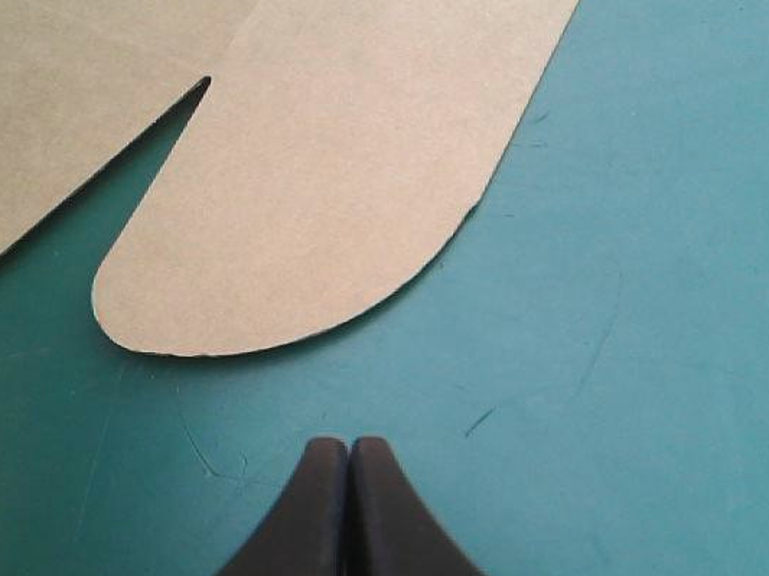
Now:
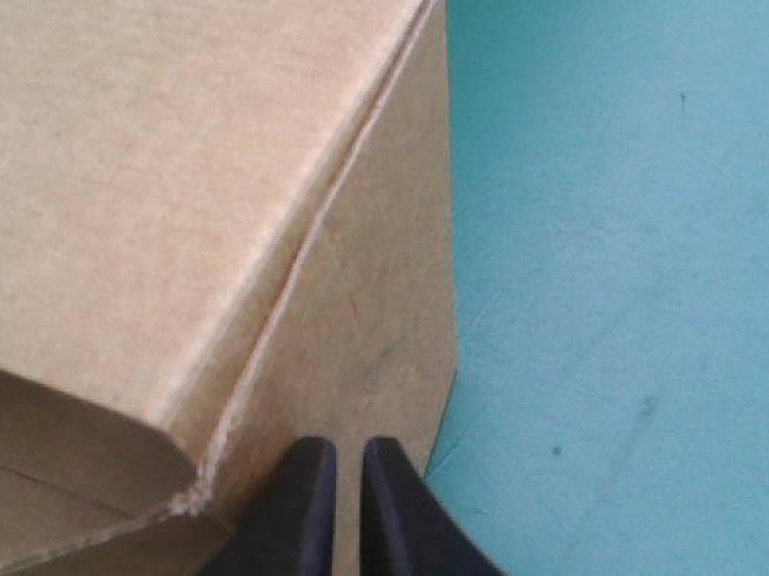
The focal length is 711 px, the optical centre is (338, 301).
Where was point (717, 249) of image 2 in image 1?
out of view
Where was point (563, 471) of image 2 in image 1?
out of view
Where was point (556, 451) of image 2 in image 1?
out of view
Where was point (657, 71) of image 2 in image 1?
out of view
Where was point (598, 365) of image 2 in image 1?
out of view
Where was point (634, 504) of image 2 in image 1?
out of view
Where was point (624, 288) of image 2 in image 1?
out of view
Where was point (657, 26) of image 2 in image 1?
out of view
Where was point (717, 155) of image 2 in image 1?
out of view
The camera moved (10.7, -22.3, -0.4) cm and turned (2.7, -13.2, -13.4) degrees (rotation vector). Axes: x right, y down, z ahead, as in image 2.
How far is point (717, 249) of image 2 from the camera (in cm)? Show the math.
Match in image 1: out of view, so can't triangulate
Depth ≈ 29.0 cm
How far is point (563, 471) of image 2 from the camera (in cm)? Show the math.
Match in image 1: out of view, so can't triangulate
Depth ≈ 26.8 cm
